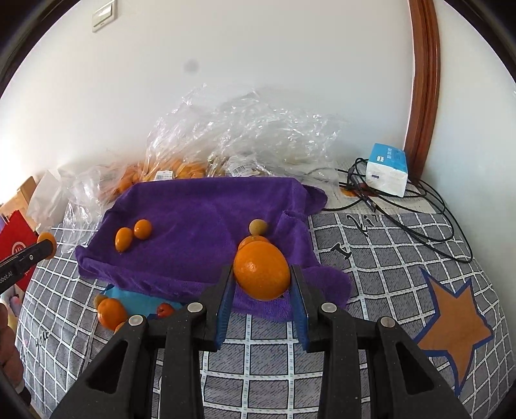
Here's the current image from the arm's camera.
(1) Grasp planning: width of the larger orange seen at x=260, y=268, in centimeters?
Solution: The real width of the larger orange seen at x=260, y=268 is roughly 2.9 centimetres.
